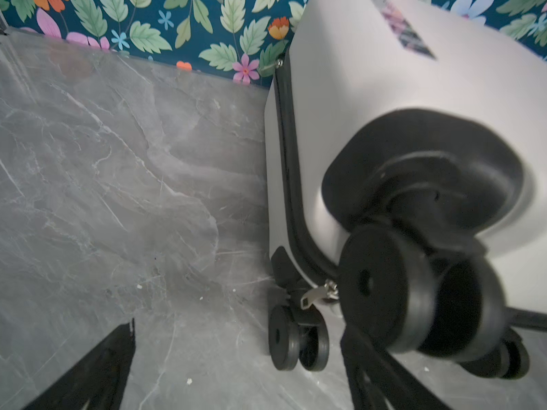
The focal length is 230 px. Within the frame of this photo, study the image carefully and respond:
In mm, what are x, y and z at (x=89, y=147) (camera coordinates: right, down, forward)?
(-263, -77, 292)

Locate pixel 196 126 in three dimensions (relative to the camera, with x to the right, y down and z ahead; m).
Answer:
(-0.135, -0.126, 0.378)

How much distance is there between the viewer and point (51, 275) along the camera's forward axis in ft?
0.689

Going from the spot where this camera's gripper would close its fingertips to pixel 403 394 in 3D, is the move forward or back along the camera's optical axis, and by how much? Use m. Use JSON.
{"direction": "back", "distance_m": 0.022}

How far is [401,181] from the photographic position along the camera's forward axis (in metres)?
0.139

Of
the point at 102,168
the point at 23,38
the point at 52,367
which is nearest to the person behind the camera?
the point at 52,367

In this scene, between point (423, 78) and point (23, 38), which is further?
point (23, 38)

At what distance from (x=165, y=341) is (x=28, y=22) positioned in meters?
0.578

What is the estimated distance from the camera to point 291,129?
0.248 meters

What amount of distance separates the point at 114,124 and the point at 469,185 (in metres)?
0.412

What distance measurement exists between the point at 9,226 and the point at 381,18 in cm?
41.8

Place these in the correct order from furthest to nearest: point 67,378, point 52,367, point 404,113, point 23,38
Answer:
1. point 23,38
2. point 52,367
3. point 404,113
4. point 67,378

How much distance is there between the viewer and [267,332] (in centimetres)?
26.1

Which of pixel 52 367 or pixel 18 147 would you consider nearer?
pixel 52 367

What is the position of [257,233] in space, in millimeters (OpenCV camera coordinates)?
(-25, 37, 318)

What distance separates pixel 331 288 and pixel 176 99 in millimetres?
387

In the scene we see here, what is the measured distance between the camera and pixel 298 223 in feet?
0.657

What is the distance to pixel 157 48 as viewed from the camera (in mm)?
429

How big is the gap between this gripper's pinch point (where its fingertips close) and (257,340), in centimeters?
18.4

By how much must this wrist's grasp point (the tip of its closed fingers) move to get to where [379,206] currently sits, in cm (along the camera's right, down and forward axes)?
(7.6, -5.1, 5.4)

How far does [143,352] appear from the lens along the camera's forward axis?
0.210m

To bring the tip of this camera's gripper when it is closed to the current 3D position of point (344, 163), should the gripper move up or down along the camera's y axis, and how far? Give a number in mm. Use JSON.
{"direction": "up", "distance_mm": 77}

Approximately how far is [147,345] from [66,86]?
1.296 ft

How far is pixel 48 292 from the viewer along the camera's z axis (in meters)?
0.203

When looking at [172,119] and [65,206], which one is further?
[172,119]

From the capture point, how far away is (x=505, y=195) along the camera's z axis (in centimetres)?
14.3
